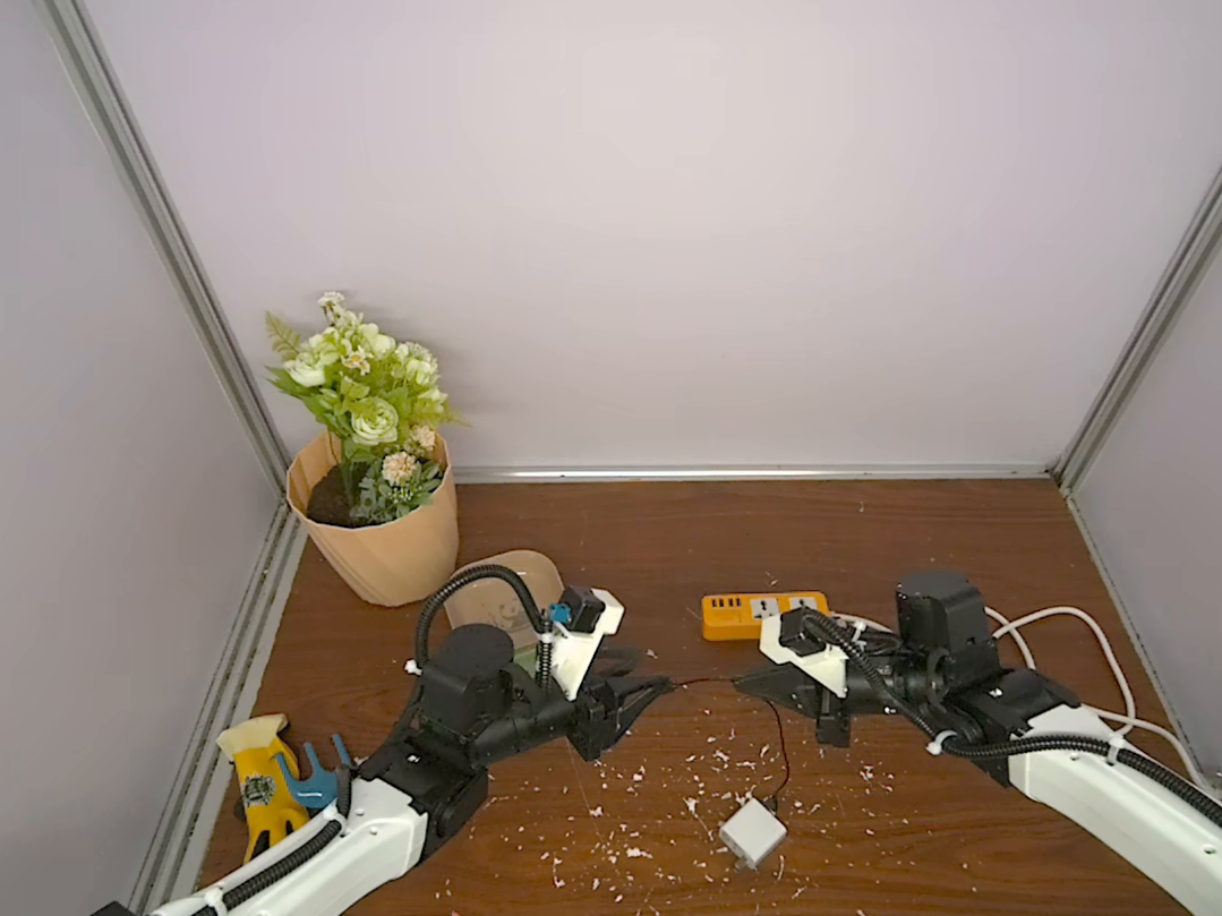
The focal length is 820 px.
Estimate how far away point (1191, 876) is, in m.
0.473
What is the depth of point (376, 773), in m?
0.608
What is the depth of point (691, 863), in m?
0.868
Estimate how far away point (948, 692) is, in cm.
64.4
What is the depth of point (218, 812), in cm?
92.4
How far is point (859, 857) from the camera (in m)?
0.875
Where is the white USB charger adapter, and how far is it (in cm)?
(753, 833), 86.6 cm
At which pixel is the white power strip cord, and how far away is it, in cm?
(1006, 630), 104.8 cm
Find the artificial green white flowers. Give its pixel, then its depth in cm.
(383, 404), 92.7 cm
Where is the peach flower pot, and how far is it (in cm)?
(410, 561), 98.8 cm
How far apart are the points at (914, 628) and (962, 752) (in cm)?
10.1
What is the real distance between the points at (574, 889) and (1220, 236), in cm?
101.8
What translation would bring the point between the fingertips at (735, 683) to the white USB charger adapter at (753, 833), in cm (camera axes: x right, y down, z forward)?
3.1, 17.5, 9.6
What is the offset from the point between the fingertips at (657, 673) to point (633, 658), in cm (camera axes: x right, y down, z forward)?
-2.2, -1.3, 0.3
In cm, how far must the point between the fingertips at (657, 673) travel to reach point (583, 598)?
14.2
